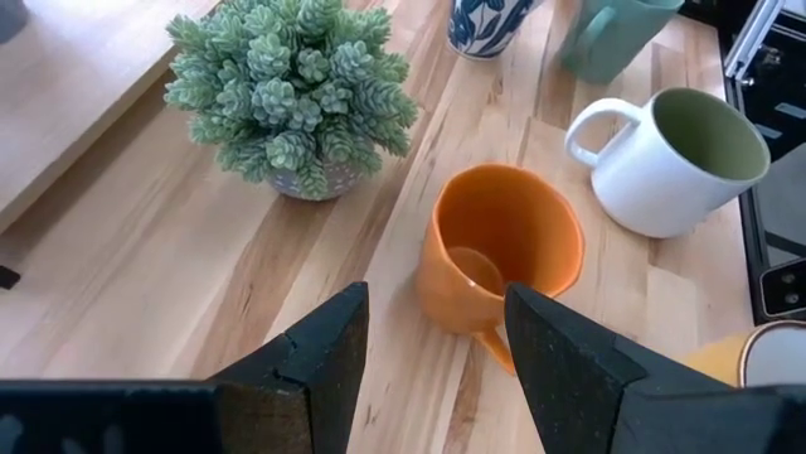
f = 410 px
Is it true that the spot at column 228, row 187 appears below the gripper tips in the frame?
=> No.
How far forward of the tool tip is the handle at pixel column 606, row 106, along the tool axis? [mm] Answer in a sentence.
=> The forward distance from the fingertips along the gripper's pointing direction to the handle at pixel column 606, row 106 is 239 millimeters.
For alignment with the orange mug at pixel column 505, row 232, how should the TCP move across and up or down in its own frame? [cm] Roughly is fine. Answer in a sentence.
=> Aligning the claw with the orange mug at pixel column 505, row 232 in the tool frame takes 6 centimeters right and 4 centimeters down.
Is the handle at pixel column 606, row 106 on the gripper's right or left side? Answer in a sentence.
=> Horizontally, the handle at pixel column 606, row 106 is offset from the gripper to the right.
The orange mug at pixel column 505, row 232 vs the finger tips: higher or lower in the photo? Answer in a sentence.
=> In the photo, the orange mug at pixel column 505, row 232 appears higher than the finger tips.
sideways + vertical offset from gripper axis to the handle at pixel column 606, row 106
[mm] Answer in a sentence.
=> To center the handle at pixel column 606, row 106 on the tool axis, the gripper moves 148 millimeters right and 38 millimeters up.
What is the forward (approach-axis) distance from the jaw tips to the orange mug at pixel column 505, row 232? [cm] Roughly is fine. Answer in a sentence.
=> Ignoring sideways offset, the orange mug at pixel column 505, row 232 is ahead of the fingertips along the gripper's axis by 17 centimeters.
